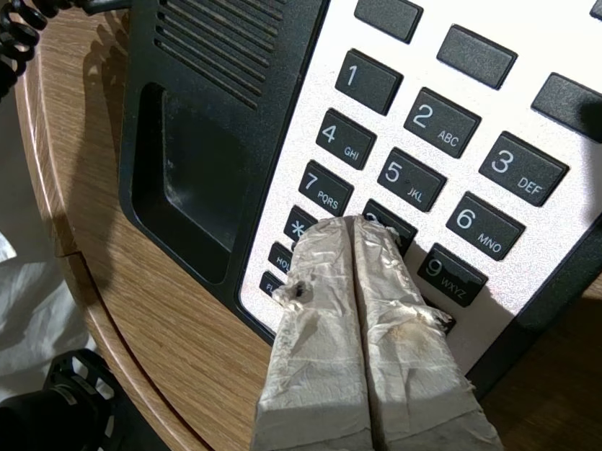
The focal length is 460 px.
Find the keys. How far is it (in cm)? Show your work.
Pixel: (442, 123)
Edges: (412, 108), (469, 138)
Size in the image = √((469 - 412)² + (138 - 108)²) = 64 px
Physical size ≈ 1.4 cm
Distance from the camera = focal length × physical size / size in the image = 460 × 1.4 / 64 = 10.1 cm
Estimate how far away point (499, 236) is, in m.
0.101
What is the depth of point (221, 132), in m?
0.149
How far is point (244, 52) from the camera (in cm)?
12.6
